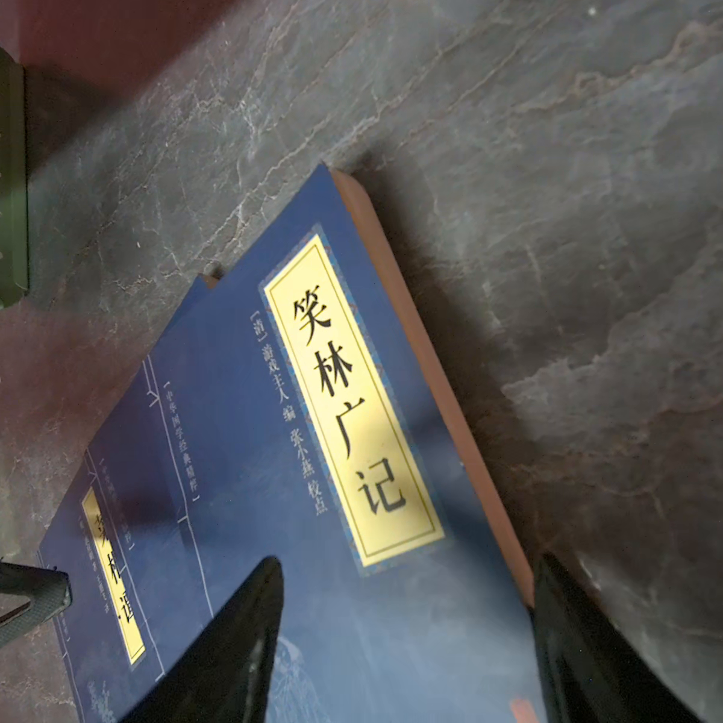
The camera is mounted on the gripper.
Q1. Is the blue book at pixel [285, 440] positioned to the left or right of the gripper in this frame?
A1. Left.

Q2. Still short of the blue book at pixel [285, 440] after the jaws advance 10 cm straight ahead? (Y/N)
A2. N.

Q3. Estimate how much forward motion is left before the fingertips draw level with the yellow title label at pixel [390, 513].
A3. 0.021 m.

